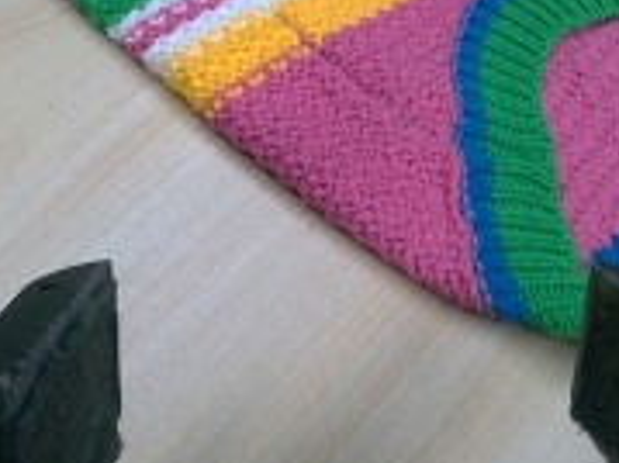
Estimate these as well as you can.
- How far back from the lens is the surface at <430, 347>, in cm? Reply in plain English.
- The surface at <430, 347> lies at roughly 14.6 cm from the camera.
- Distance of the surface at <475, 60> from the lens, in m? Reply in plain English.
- The surface at <475, 60> lies at roughly 0.183 m from the camera.
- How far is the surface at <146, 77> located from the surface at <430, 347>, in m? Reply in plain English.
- The distance separating the surface at <146, 77> and the surface at <430, 347> is roughly 0.086 m.
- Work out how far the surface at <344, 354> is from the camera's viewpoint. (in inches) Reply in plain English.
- From where the picture was taken, the surface at <344, 354> is about 5.6 in away.
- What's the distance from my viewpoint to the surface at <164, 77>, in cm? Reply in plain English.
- Seen from the camera, the surface at <164, 77> lies at a depth of 16.7 cm.
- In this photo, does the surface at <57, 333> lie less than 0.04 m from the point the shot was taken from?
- no
